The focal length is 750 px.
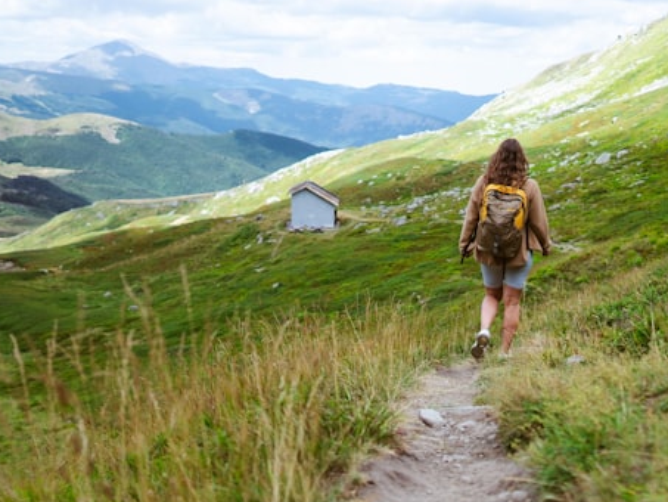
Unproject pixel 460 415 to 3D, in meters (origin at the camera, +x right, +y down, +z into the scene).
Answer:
(1.45, 1.85, 8.38)

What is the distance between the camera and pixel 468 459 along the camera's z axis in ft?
22.6

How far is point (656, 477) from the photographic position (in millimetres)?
4528

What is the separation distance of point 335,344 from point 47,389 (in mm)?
3386

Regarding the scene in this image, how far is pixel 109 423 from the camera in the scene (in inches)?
303

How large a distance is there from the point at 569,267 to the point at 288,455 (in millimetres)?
24094

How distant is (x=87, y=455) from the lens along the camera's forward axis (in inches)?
210

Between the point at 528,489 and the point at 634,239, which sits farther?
the point at 634,239

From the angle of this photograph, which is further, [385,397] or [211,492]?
[385,397]

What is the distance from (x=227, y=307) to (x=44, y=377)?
4224cm

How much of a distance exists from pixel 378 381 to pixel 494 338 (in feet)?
30.3

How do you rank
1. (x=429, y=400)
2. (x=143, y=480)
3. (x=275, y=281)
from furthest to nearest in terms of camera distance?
(x=275, y=281)
(x=429, y=400)
(x=143, y=480)

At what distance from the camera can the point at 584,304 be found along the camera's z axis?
14979 mm

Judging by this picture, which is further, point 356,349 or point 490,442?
point 356,349

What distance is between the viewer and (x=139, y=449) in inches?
221

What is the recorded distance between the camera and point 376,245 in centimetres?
6787

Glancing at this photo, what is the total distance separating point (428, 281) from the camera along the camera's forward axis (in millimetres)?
44529

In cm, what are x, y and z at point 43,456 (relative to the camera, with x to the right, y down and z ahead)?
(-243, 176, 698)

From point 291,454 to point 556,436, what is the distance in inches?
85.6

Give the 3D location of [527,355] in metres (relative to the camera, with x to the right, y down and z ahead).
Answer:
(2.80, 1.50, 10.52)

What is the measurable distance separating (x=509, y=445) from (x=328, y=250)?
6377cm

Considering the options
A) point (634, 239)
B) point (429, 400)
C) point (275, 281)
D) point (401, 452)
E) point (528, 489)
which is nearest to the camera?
point (528, 489)

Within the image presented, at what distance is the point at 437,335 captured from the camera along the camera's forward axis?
15472 mm
